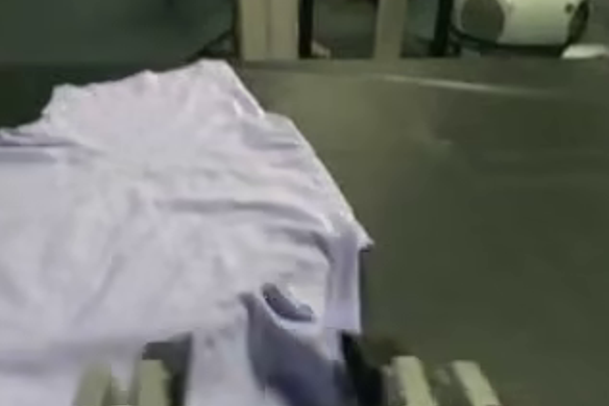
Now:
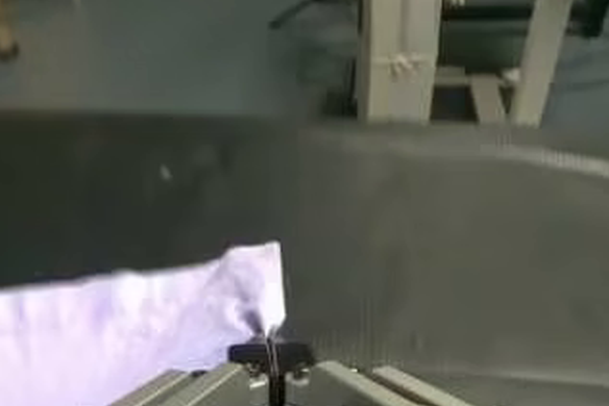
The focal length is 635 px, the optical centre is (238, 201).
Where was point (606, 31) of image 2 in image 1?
hidden
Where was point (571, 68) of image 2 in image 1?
hidden
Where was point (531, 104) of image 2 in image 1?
hidden
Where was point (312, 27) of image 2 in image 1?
hidden
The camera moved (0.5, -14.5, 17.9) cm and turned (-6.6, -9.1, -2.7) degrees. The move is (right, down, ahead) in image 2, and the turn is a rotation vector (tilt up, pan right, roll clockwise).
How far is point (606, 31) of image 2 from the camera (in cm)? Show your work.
In image 1: hidden, so can't triangulate
Depth by eye ≈ 199.9 cm
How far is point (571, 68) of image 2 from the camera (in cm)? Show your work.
In image 1: hidden, so can't triangulate
Depth by eye ≈ 186.3 cm
